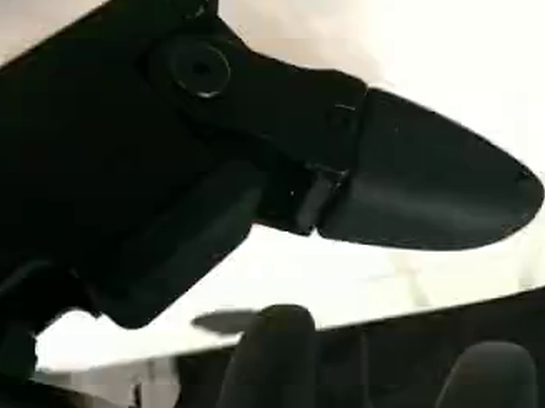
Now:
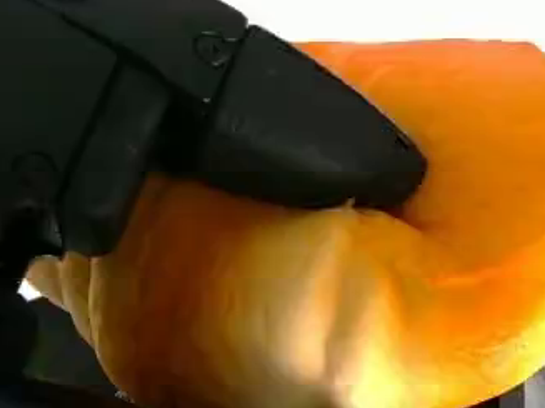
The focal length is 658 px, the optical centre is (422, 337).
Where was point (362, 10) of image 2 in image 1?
out of view
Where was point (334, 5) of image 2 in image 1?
out of view
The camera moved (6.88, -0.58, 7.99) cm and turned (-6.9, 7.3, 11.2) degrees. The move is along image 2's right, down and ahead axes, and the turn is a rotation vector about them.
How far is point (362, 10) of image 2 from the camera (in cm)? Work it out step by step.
Same point in image 1: out of view, so can't triangulate
Depth by eye: about 27.0 cm
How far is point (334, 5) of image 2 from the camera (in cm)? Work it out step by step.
Same point in image 1: out of view, so can't triangulate
Depth by eye: about 25.9 cm
